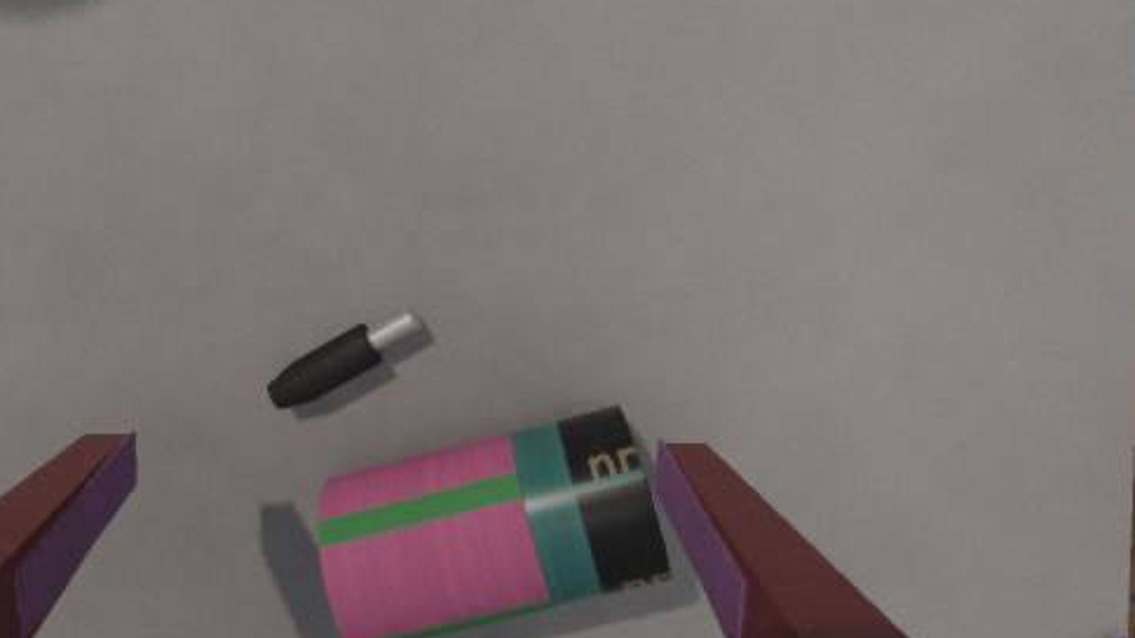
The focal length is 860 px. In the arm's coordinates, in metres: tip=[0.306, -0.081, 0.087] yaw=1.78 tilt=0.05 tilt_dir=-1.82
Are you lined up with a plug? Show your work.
Plug: at (341, 360)
Spot straight below the gripper: (413, 379)
Offset right in the picture ≈ -0.014 m
Offset up in the picture ≈ 0.007 m
Picture right, in the arm's axes = (cos(yaw), sin(yaw)) = (cos(1.78), sin(1.78)) = (-0.208, 0.978)
Picture up, in the arm's axes = (-sin(yaw), cos(yaw)) = (-0.978, -0.208)
Move = offset right · picture right + offset up · picture up = -0.014 · (-0.208, 0.978) + 0.007 · (-0.978, -0.208) = (-0.004, -0.015) m
New position = tip + move = (0.306, -0.081) + (-0.004, -0.015) = (0.302, -0.096) m
Length of the move = √((-0.004)² + (-0.015)²) = 0.016 m
Lined up (within 0.02 m)? 0.016 < 0.02, so yes
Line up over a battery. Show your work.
Battery: at (488, 531)
Spot straight below the gripper: (413, 379)
Offset right in the picture ≈ 0.016 m
Offset up in the picture ≈ -0.017 m
Picture right, in the arm's axes = (cos(yaw), sin(yaw)) = (cos(1.78), sin(1.78)) = (-0.208, 0.978)
Picture up, in the arm's axes = (-sin(yaw), cos(yaw)) = (-0.978, -0.208)
Move = offset right · picture right + offset up · picture up = 0.016 · (-0.208, 0.978) + (-0.017) · (-0.978, -0.208) = (0.013, 0.019) m
New position = tip + move = (0.306, -0.081) + (0.013, 0.019) = (0.319, -0.062) m
Length of the move = √(0.013² + 0.019²) = 0.023 m
Lined up to begin with (within 0.02 m)? 0.023 ≥ 0.02, so no
